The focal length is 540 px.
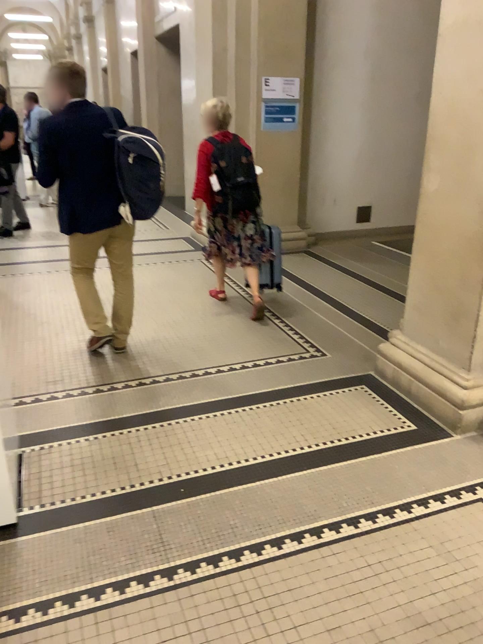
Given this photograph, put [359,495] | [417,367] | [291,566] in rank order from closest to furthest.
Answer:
[291,566] → [359,495] → [417,367]

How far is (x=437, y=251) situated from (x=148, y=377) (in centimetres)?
176

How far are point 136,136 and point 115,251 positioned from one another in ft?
2.51

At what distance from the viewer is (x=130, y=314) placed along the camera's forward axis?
351cm

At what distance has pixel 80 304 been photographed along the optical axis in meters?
3.39

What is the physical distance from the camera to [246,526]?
2.05m

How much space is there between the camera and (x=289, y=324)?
13.1 feet

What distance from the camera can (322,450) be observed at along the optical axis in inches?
98.7

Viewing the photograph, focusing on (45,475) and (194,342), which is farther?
(194,342)

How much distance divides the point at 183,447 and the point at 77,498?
534mm

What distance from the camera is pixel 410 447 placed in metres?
2.54

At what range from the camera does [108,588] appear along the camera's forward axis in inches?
69.6

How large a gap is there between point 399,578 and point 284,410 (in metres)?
1.17

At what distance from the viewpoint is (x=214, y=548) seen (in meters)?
1.94

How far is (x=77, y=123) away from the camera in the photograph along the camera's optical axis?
295cm

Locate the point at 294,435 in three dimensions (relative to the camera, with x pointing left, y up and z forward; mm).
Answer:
(-254, -564, 2633)

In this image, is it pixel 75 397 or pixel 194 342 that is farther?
pixel 194 342

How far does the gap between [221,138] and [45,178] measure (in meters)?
1.37

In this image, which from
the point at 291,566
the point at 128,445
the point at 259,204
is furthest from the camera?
the point at 259,204

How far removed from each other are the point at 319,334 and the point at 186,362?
1.02 meters

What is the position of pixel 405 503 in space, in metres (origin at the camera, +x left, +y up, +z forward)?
(-0.66, -0.74, 2.17)

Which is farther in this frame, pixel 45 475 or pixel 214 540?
pixel 45 475

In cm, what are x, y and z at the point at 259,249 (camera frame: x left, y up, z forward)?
(-13, 54, 408)
